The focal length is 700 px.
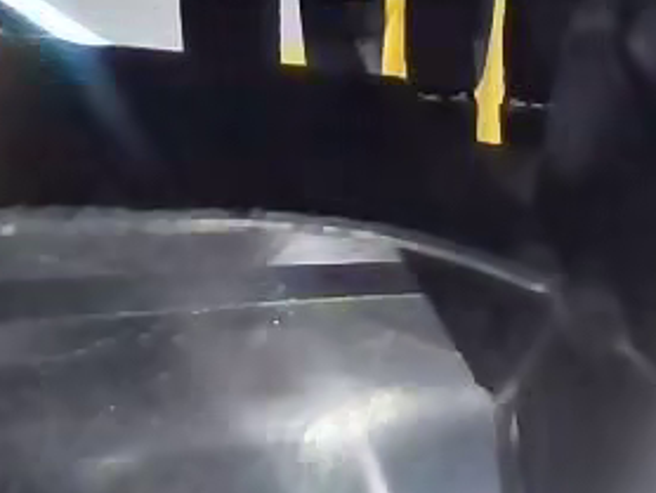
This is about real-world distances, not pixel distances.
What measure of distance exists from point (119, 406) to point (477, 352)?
0.051 meters

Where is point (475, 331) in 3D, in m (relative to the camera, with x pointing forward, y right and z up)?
(0.081, 0.017, -0.010)

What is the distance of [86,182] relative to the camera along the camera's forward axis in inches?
2.99

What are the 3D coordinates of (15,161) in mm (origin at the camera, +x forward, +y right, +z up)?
(77, -33, 9)

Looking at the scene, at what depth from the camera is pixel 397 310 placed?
3.79 inches

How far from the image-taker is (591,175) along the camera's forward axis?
0.215 ft

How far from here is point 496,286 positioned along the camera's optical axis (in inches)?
3.03

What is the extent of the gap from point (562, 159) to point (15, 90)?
0.211 feet

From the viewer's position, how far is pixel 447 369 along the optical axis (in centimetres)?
10.5

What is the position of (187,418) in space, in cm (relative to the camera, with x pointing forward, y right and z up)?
(10.6, -2.0, -2.4)

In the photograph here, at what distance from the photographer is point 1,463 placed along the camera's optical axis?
10.2cm

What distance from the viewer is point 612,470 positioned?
7.2 cm

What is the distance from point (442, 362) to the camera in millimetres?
104

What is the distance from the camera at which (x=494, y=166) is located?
88 mm
